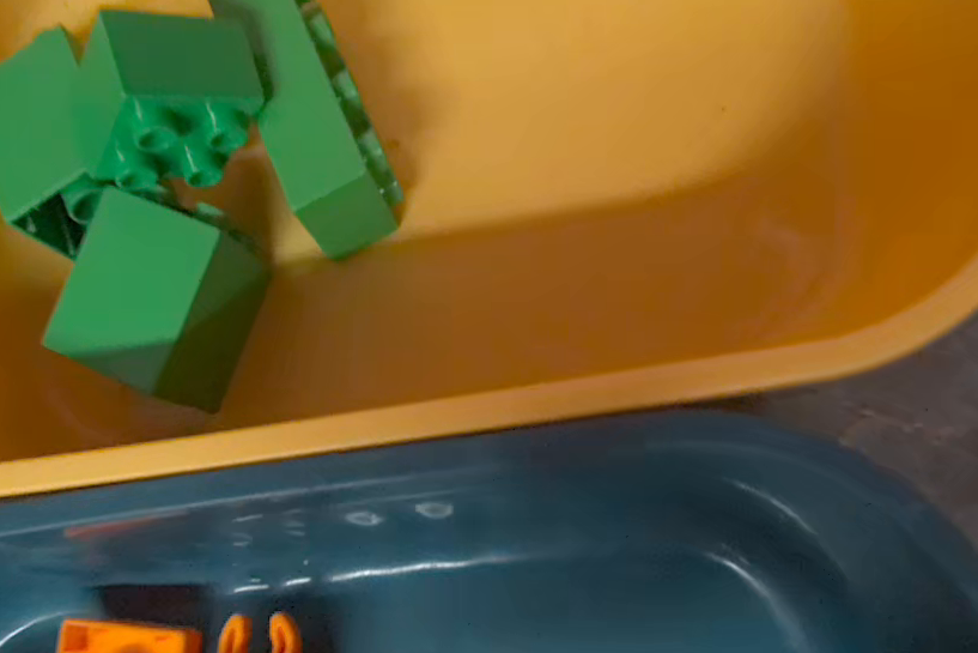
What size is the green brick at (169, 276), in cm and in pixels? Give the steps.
Physical size ≈ 3.8 cm
Edge pixels: (127, 383), (194, 216)
Size in pixels = √((194 − 127)² + (383 − 216)²) = 180 px
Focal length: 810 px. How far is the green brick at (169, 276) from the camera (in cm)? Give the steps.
Depth = focal length × physical size / size in pixels = 810 × 3.8 / 180 = 17.1 cm
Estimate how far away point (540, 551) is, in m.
0.185
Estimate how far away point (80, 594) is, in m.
0.198
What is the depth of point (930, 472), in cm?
18.0
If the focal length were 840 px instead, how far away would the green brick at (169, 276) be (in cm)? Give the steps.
Depth = focal length × physical size / size in pixels = 840 × 3.8 / 180 = 17.7 cm
